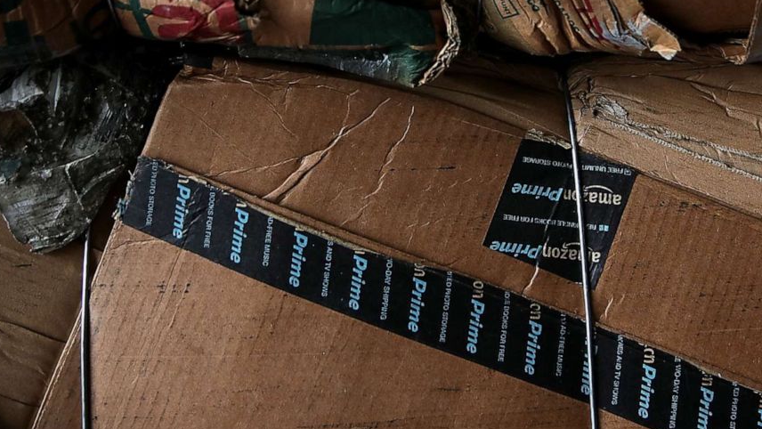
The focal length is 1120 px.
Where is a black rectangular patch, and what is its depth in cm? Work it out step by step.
Location: (555, 208)
Edge pixels: (484, 240), (635, 176)
Size in pixels = √((635 − 484)² + (240 − 176)²) = 164 px
Physical size ≈ 15.0 cm
Depth = focal length × physical size ÷ size in pixels = 1120 × 15.0 ÷ 164 = 102.4 cm
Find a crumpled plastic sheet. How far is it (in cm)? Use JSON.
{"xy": [55, 137], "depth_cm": 98.8}
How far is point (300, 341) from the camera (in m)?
0.992
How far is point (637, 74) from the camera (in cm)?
104.5
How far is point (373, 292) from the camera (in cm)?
99.8
